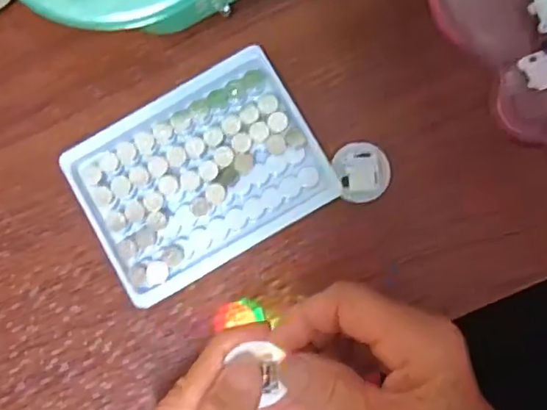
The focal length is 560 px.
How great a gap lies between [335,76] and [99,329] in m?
0.20

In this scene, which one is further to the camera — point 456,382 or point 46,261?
point 46,261

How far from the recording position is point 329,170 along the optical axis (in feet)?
1.02

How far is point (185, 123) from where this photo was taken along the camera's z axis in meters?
0.31

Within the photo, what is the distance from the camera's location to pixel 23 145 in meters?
0.34

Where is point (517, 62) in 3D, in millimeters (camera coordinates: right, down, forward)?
(133, -78, 306)

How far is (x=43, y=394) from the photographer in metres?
0.32

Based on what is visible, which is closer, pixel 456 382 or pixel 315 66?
pixel 456 382

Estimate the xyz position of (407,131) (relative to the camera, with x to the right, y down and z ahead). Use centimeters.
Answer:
(7.6, -4.2, 31.9)

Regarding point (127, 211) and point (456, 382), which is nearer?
point (456, 382)

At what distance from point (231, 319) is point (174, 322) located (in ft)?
0.11

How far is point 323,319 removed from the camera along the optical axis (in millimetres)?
243

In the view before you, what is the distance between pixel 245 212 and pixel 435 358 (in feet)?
0.45

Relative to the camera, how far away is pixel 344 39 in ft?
1.09

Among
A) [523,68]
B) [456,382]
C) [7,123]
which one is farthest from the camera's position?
[7,123]

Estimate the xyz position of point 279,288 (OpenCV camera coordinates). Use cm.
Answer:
(0.3, 4.8, 32.2)

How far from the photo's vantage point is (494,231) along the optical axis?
0.31m

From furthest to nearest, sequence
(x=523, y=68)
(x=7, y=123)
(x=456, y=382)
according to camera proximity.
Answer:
(x=7, y=123) > (x=523, y=68) > (x=456, y=382)

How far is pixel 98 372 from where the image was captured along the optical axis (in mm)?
318

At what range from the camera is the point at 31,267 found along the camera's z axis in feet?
1.07

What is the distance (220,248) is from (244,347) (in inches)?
2.68

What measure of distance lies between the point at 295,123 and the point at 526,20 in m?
0.14

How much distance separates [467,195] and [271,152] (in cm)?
11.2
